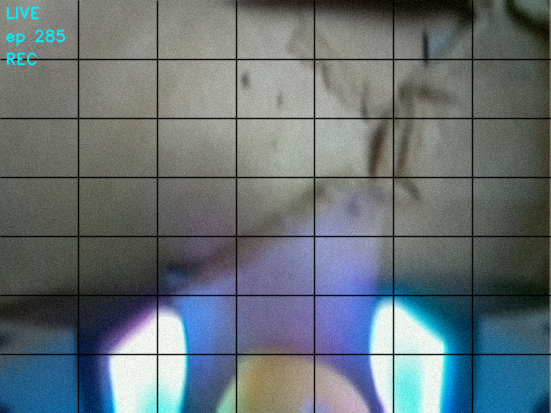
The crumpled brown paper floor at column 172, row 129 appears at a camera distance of 6.0 centimetres.
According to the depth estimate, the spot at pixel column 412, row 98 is 5.9 centimetres from the camera.
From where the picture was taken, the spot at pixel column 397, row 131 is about 6.1 centimetres away.
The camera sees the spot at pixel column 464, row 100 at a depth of 6.0 centimetres.
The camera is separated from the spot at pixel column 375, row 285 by 6.5 centimetres.
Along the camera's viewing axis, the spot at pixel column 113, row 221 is 6.1 centimetres out.
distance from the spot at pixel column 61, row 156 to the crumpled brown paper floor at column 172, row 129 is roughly 2.5 centimetres
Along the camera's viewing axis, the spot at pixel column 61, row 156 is 5.9 centimetres out.
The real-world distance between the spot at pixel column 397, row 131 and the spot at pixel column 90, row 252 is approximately 7.2 centimetres.
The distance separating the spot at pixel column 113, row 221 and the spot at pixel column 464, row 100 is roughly 8.3 centimetres.
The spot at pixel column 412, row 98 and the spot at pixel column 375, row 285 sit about 4.3 centimetres from each other.
